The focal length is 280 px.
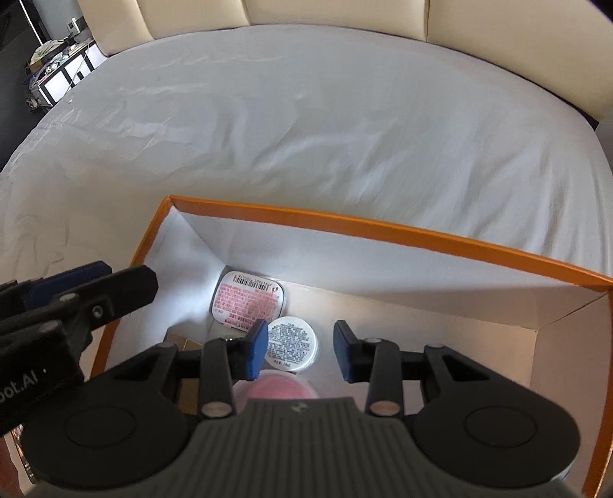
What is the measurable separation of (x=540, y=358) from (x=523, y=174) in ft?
0.663

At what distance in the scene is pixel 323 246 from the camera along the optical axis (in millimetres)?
144

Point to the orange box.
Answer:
(383, 230)

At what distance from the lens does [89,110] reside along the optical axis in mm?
514

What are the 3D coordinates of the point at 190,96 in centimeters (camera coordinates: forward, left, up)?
(40.2, 19.0, 27.1)

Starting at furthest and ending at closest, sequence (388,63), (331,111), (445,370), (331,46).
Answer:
(331,46)
(388,63)
(331,111)
(445,370)

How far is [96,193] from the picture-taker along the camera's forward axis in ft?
1.085

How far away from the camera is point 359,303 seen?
0.208 m

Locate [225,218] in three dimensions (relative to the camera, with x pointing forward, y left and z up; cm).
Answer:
(14.6, 4.0, 2.1)

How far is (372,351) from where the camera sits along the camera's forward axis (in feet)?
0.312

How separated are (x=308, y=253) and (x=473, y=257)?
0.085m

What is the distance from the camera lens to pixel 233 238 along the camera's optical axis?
165mm

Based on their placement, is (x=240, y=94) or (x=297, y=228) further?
(x=240, y=94)

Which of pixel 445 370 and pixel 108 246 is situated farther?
pixel 108 246

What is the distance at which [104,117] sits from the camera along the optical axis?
454mm

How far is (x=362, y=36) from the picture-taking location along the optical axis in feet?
1.427

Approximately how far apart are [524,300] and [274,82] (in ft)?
1.366

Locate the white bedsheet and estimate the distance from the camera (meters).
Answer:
[307, 126], 0.312 meters

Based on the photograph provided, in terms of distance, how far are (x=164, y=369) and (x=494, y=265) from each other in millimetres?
144
